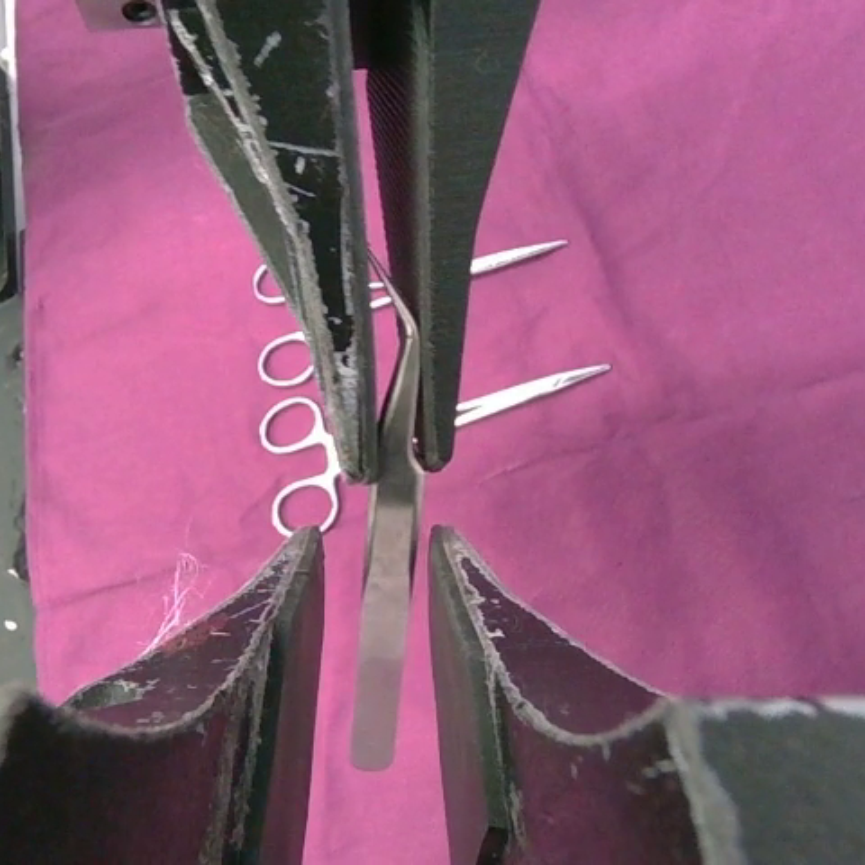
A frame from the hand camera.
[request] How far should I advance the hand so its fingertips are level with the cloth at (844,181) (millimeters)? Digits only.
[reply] 227
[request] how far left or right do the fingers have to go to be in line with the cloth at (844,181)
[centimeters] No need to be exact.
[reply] right by 20
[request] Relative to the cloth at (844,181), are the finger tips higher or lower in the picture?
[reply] lower
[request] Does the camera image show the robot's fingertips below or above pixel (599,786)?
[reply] above
